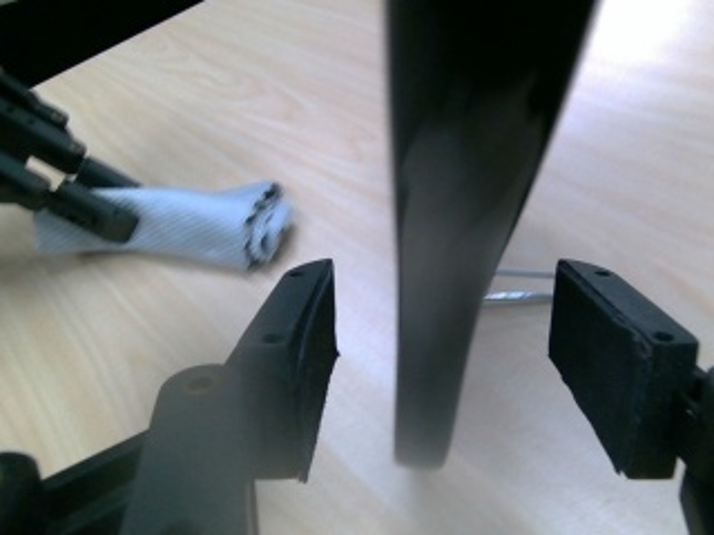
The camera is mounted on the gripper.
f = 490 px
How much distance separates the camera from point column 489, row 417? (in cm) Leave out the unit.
18
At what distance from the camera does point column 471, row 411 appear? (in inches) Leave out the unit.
7
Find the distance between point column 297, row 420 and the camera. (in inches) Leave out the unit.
3
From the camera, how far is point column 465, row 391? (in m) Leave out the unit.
0.19
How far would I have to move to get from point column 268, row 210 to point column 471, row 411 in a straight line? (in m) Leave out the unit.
0.15
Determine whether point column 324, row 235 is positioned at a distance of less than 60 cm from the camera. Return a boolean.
true
